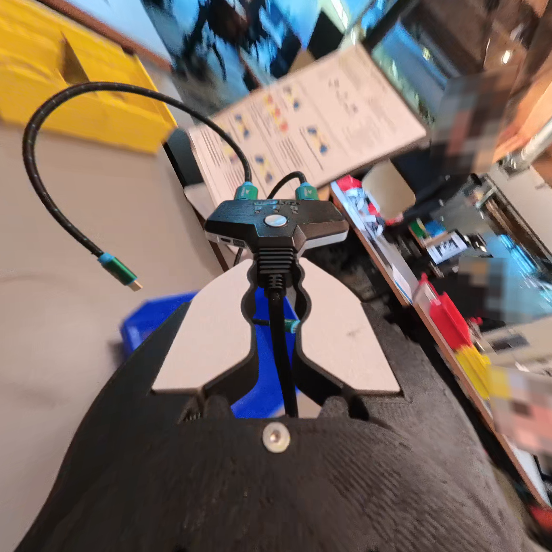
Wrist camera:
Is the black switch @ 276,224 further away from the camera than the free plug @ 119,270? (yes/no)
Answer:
no
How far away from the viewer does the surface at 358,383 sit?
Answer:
6.5 centimeters
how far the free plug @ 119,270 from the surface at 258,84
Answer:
225.0 centimeters
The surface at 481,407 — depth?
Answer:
129.8 centimeters
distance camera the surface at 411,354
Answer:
7.3 centimeters
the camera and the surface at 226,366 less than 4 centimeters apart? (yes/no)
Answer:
no
